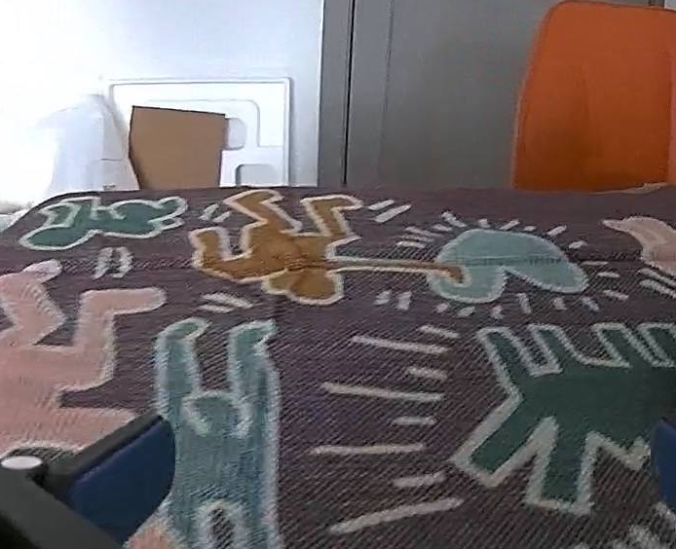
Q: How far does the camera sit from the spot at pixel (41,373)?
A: roughly 38.9 centimeters
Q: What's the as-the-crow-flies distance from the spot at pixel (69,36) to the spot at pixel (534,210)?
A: roughly 147.5 centimeters
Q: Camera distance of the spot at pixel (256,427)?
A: roughly 35.7 centimeters
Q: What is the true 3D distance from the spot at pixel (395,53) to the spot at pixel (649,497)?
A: roughly 157.3 centimeters
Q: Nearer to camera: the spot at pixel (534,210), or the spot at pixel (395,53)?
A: the spot at pixel (534,210)
